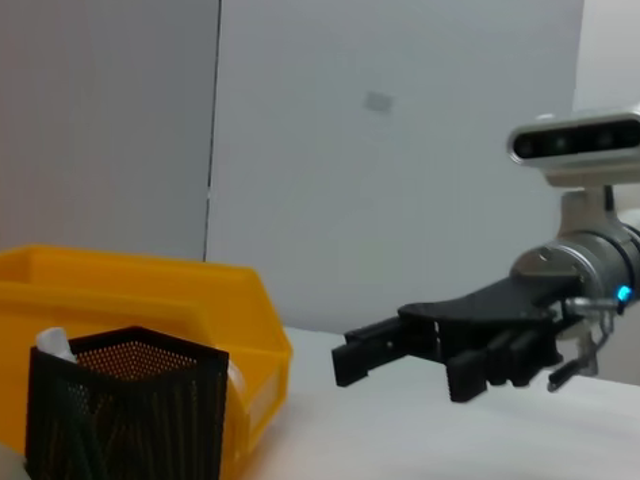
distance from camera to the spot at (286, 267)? 964 mm
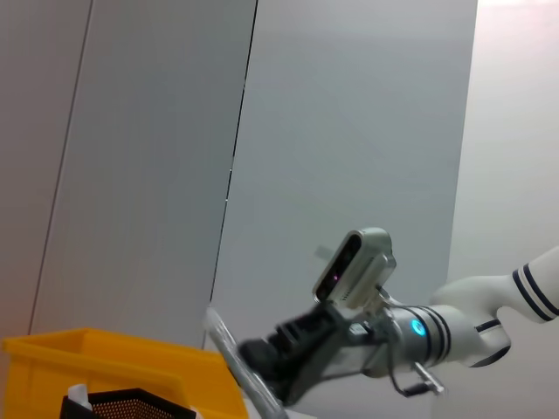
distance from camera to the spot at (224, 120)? 949 mm
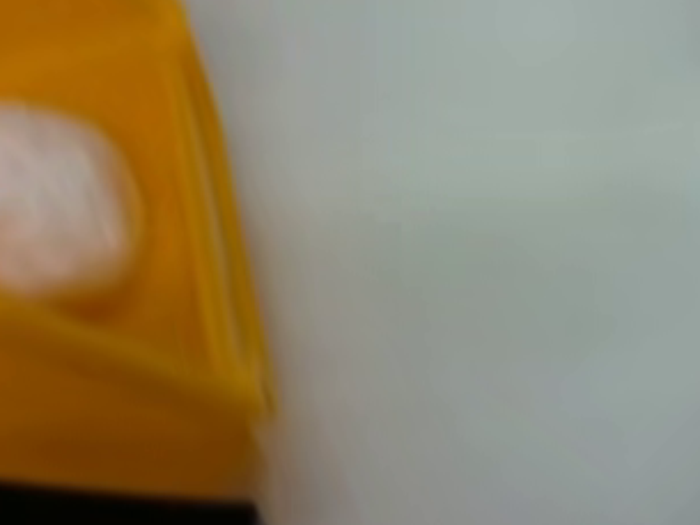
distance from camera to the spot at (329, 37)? 504 mm
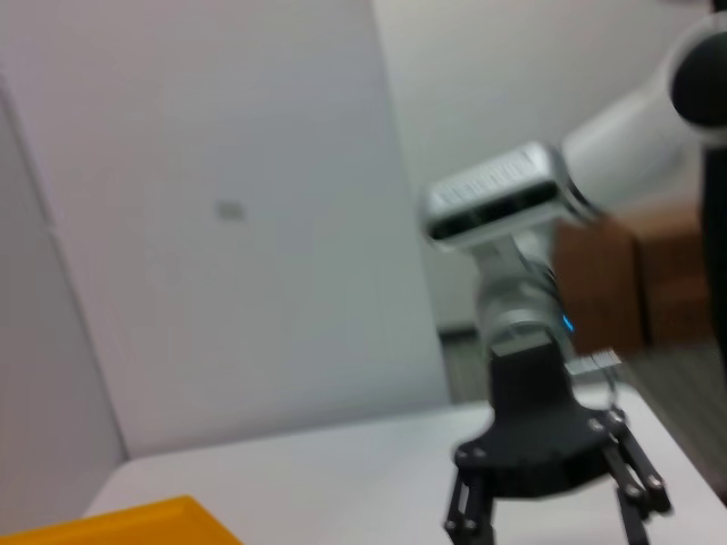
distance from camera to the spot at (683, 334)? 2328 mm
